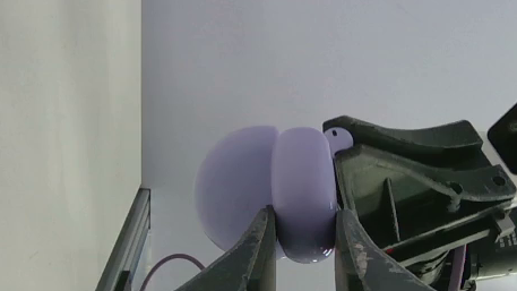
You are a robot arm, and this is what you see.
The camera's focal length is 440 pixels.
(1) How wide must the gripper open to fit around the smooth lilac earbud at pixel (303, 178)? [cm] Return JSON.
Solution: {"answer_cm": 1.9}
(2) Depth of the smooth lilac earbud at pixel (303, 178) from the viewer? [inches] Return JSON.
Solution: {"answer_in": 5.3}
